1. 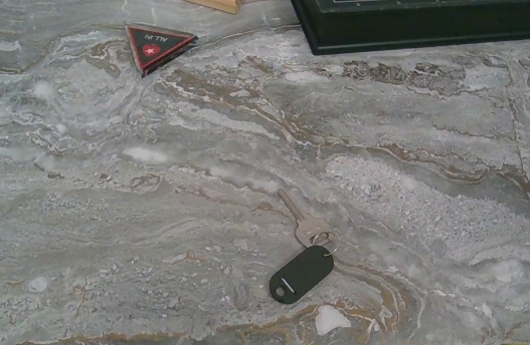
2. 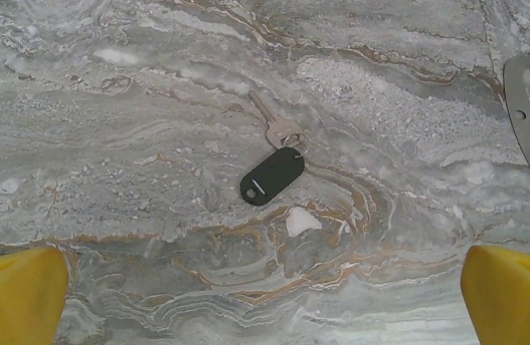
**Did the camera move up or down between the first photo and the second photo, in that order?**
Down.

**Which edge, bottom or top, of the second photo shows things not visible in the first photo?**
Bottom.

